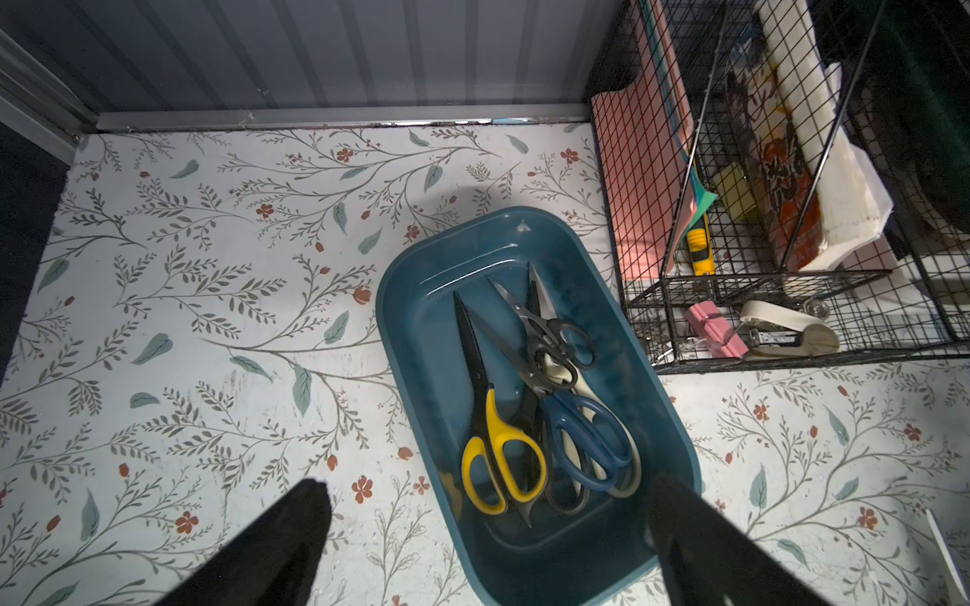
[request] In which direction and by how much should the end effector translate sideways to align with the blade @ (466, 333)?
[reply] left: 0.6 inches
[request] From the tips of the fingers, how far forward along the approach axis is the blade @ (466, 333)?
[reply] 7.6 inches
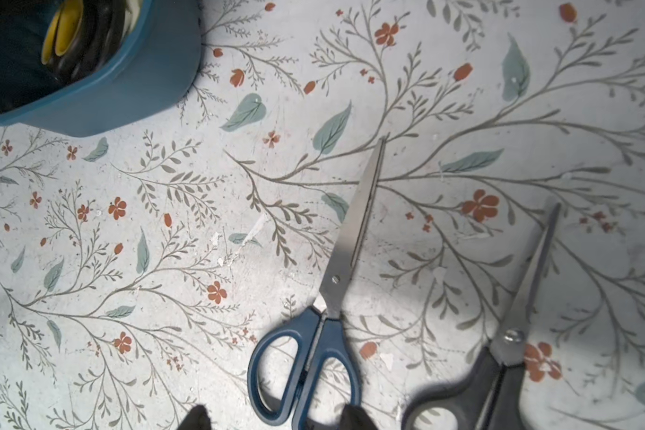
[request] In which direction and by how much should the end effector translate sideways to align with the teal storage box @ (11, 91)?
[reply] left: 8.0 inches
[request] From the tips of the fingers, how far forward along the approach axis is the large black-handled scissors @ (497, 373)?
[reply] 2.0 inches
